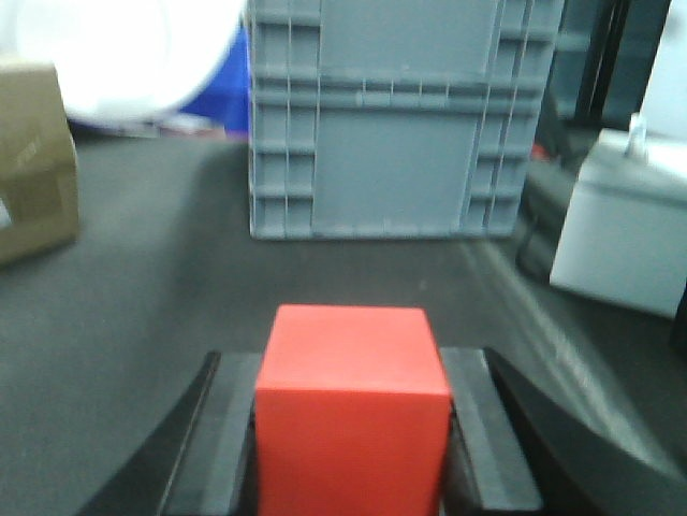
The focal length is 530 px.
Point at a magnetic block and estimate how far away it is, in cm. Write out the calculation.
Pixel: (354, 392)
Edge pixels: (256, 410), (449, 410)
Apparent span = 449 − 256 = 193 px
True span ≈ 3.2 cm
Distance = focal length × true span ÷ apparent span = 530 × 3.2 ÷ 193 = 8.8 cm
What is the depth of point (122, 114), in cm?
117.9
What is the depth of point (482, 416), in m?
0.088
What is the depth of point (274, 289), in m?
0.639
